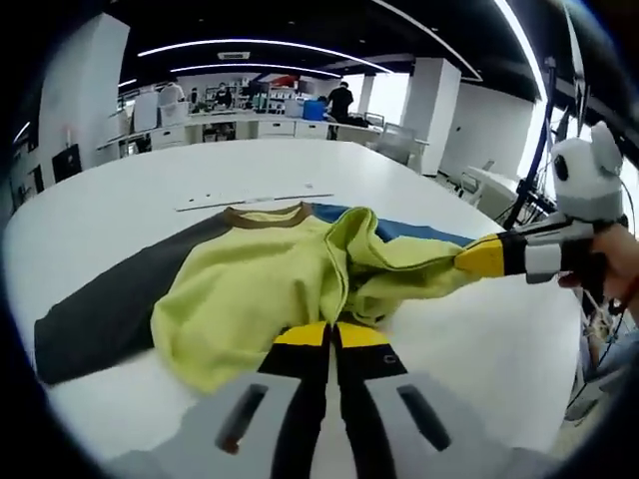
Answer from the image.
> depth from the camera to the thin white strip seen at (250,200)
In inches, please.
13.8 inches
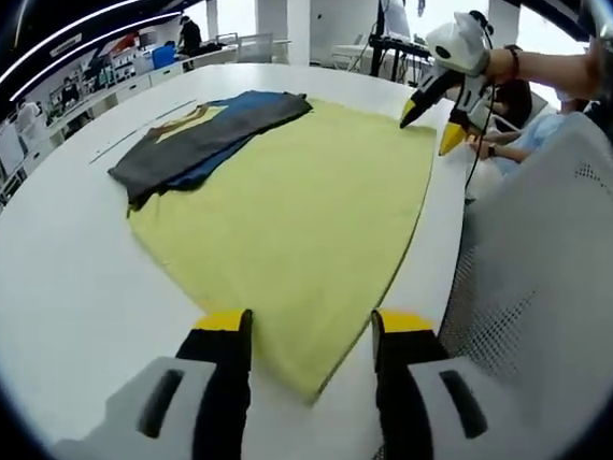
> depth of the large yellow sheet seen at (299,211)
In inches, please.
7.5 inches
